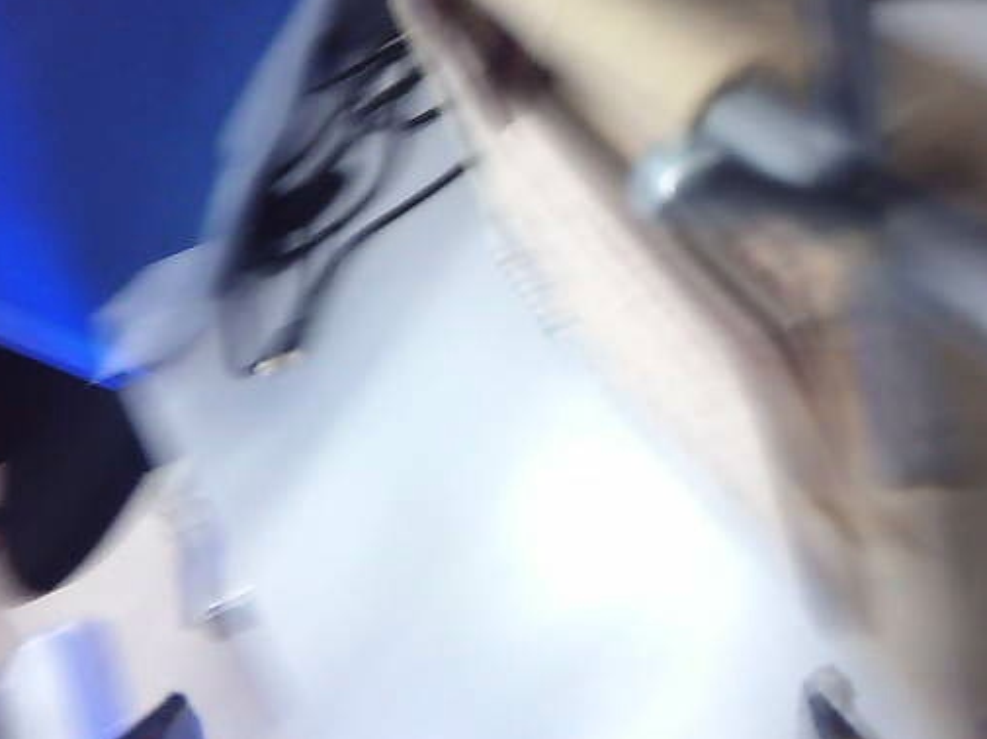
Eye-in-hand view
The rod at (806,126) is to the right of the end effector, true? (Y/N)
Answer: Y
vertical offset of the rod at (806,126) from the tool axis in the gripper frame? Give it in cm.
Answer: You'd move 5.5cm up.
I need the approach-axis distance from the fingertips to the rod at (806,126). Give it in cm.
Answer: Around 2.6cm forward.
